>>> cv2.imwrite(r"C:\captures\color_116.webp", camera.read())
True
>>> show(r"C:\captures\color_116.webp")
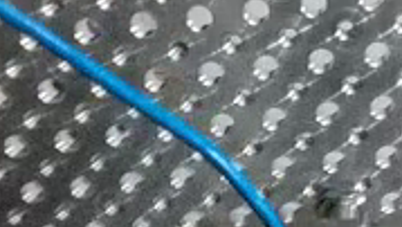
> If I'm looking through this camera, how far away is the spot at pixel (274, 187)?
262 mm
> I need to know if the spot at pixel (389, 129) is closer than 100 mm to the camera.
no
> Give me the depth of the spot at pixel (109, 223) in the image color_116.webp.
280 mm
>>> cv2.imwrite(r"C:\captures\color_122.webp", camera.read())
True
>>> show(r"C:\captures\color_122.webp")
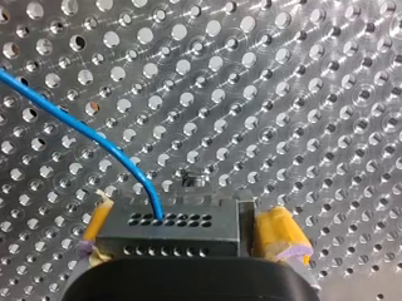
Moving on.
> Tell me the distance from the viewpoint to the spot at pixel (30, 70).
229 mm
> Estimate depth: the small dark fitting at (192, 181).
255 mm
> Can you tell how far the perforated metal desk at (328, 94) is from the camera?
244 mm
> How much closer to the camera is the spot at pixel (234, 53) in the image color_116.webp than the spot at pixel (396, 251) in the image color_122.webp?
51 mm
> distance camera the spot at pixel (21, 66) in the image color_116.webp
264 mm
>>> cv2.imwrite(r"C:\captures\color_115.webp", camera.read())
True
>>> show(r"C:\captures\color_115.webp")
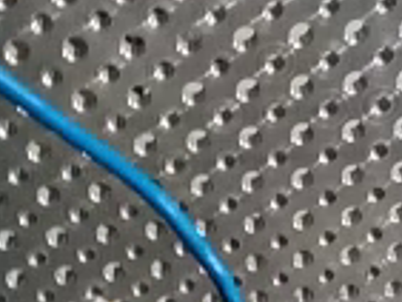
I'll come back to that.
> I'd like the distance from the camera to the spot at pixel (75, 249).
347 mm
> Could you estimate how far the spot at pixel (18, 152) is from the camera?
325 mm
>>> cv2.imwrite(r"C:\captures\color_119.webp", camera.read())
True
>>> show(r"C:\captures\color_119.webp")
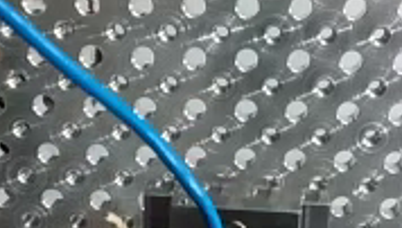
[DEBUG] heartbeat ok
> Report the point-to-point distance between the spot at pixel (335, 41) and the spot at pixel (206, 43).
49 mm
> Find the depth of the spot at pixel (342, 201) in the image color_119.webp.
276 mm
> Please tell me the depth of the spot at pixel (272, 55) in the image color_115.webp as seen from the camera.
308 mm
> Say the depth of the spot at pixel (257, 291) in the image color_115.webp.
365 mm
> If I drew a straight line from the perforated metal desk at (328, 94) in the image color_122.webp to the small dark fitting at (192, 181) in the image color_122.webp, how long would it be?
103 mm
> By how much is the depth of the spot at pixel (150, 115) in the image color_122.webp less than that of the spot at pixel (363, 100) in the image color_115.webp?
74 mm
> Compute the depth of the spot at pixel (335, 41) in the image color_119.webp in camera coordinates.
258 mm
